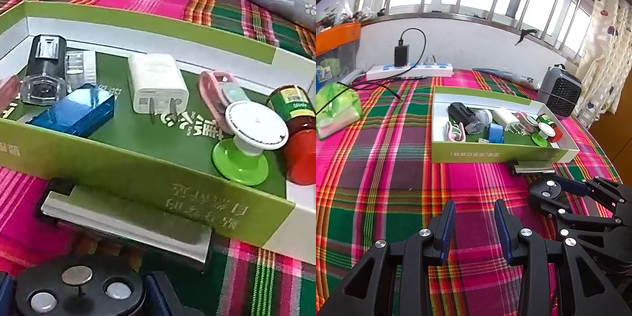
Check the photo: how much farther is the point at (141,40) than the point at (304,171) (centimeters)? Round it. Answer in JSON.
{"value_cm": 8}
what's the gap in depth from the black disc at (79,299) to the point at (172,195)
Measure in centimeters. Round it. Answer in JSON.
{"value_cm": 4}
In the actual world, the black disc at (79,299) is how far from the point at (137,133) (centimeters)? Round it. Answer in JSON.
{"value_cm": 11}
